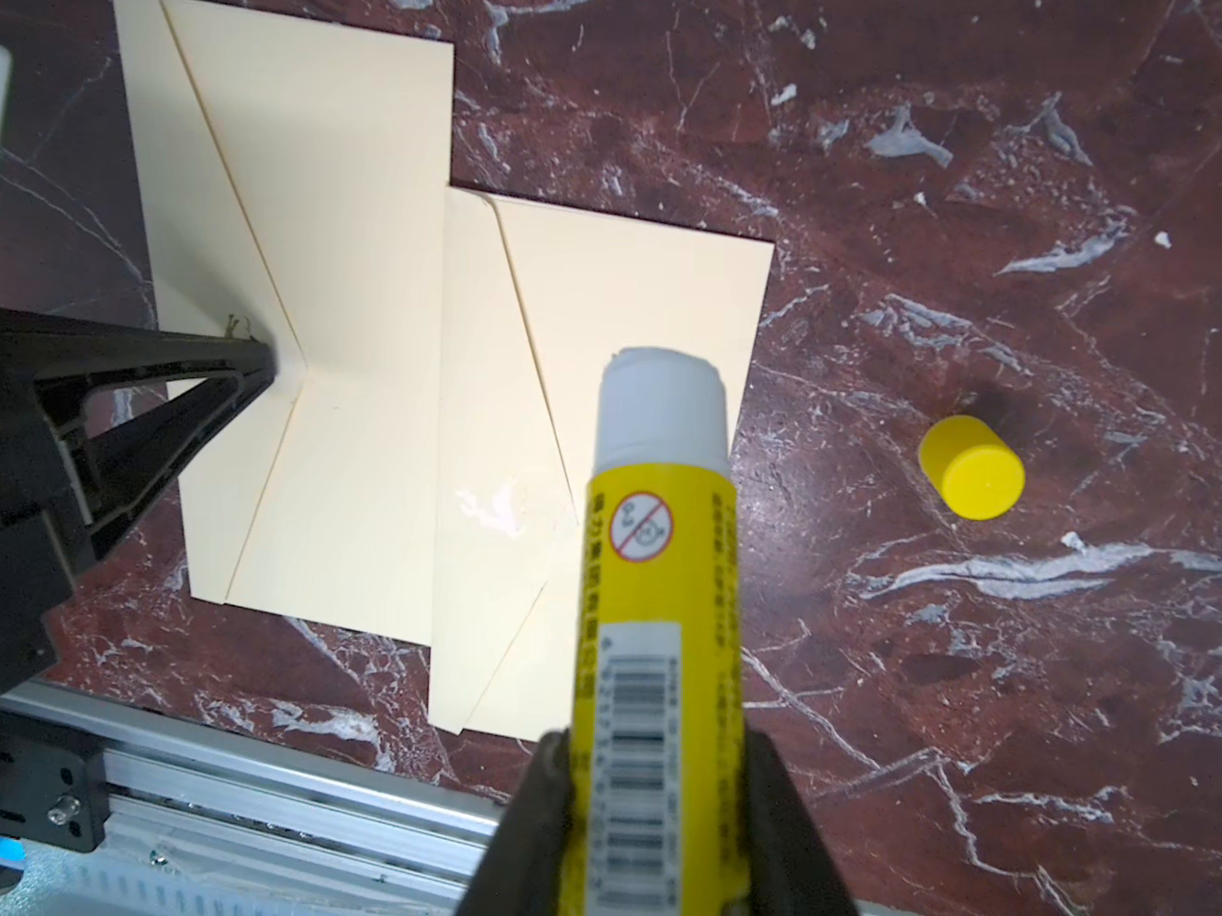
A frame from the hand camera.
Between the yellow cap and the yellow cylindrical glue stick at (655,867), the lens is nearest to the yellow cylindrical glue stick.
Looking through the camera, the cream envelope at (288,117) is about 0.205 m away.
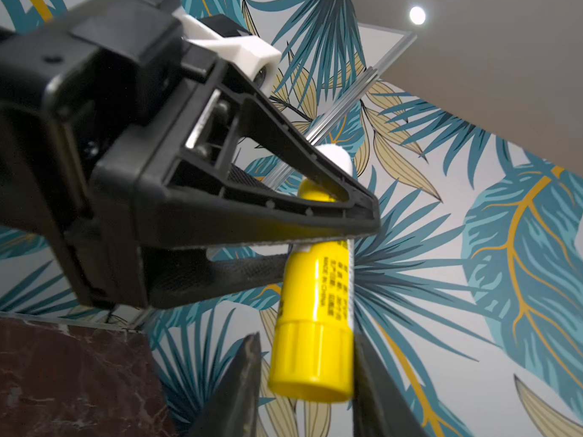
Looking through the camera, the yellow cylindrical glue stick is about 0.076 m away.
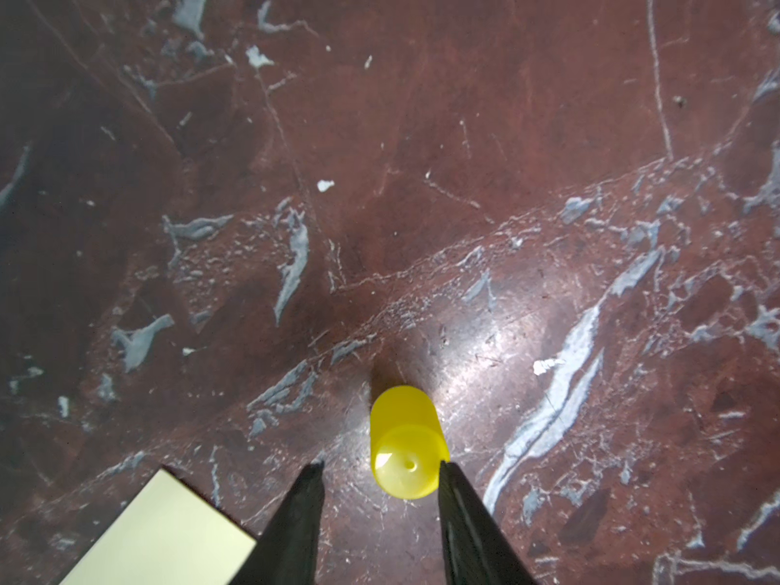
Looking through the camera, the yellow cap is about 0.101 m away.
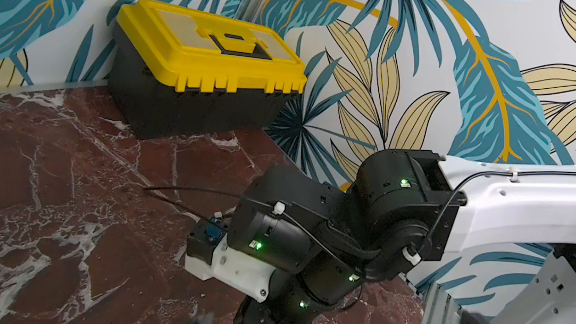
Looking through the camera, the yellow lid is about 0.594 m away.
